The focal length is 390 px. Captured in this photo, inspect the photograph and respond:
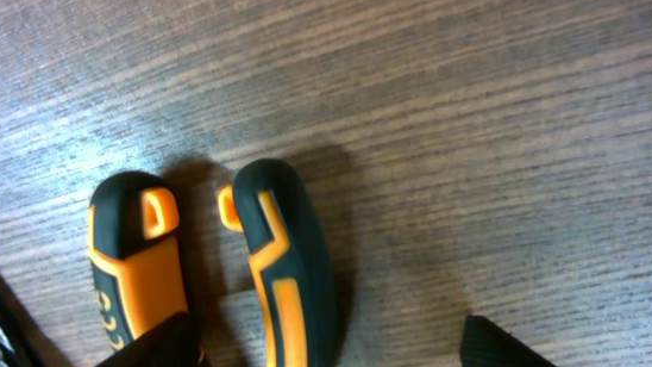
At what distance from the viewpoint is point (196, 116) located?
0.322 feet

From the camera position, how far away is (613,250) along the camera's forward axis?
0.088 m

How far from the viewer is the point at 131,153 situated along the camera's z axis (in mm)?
103

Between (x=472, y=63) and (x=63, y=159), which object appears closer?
(x=472, y=63)

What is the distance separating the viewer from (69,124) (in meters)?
0.104

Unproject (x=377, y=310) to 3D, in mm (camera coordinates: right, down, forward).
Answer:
(14, 33, 100)

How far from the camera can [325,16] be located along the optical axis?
3.50 inches

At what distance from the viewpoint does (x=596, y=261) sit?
0.089 metres

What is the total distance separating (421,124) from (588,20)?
4.0 cm

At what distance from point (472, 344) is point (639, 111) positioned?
0.206 ft

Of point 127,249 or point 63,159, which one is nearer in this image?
point 127,249

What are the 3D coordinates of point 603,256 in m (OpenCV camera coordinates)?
(0.065, 0.017, 0.089)

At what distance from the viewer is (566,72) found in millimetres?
83

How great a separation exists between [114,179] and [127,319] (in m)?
0.032

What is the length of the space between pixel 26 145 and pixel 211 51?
61mm

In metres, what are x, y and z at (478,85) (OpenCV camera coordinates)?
(0.034, -0.022, 0.087)

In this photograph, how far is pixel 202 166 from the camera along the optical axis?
100 mm

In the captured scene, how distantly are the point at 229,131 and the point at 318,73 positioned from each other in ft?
0.088

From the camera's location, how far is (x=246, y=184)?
0.260ft

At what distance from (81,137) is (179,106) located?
0.030 metres
